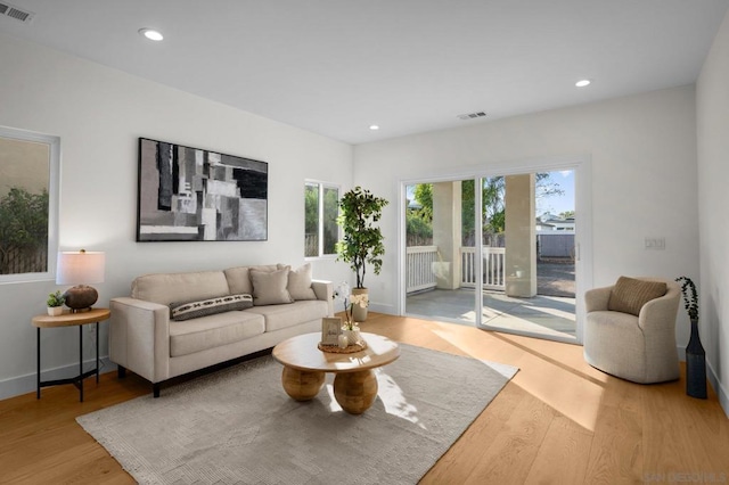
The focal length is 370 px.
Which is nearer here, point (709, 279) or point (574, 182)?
point (709, 279)

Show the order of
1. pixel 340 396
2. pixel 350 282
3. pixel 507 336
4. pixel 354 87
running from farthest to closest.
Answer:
pixel 350 282
pixel 507 336
pixel 354 87
pixel 340 396

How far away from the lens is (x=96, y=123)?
10.8 feet

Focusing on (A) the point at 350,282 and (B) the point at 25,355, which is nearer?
(B) the point at 25,355

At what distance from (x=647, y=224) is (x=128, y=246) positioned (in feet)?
17.4

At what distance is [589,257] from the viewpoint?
4207 mm

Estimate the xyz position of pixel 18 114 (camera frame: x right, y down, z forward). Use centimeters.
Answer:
(-273, -101, 289)

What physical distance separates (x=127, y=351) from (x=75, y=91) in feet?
7.48

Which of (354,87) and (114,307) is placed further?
(354,87)

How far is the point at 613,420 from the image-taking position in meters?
2.48

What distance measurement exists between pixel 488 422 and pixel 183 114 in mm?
4089

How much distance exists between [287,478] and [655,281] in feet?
11.6

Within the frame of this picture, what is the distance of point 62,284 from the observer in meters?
2.79

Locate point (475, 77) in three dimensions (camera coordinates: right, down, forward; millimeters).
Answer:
(1086, -1609, 3574)

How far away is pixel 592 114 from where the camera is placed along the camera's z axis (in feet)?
13.8

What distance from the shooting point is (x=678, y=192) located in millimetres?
3746

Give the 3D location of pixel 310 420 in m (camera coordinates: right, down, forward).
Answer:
(-0.36, 1.19, 2.45)

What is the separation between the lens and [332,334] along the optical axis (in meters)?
2.70

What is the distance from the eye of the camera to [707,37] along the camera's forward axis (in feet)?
9.31

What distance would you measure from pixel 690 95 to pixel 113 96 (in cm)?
566

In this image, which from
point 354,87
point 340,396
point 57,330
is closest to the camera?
point 340,396

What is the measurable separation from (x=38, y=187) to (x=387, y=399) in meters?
3.34

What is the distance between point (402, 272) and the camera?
5.81 metres
